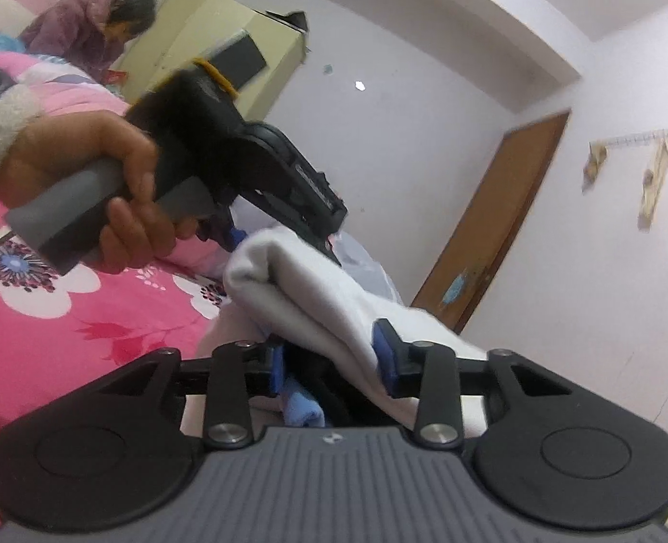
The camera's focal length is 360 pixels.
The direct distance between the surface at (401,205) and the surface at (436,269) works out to 21.6 in.
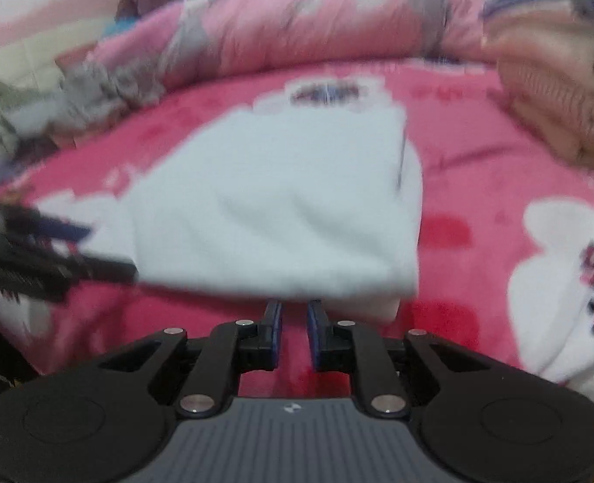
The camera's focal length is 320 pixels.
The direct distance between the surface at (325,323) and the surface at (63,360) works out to 7.9 in.
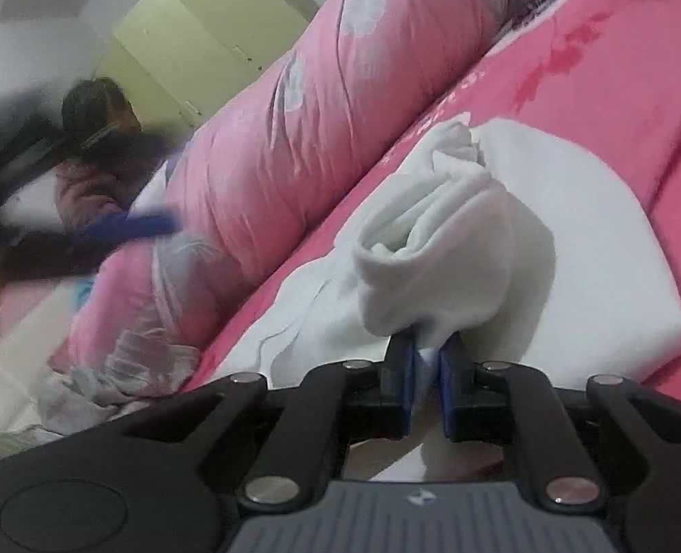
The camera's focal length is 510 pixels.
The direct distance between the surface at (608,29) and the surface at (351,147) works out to 16.1 in.
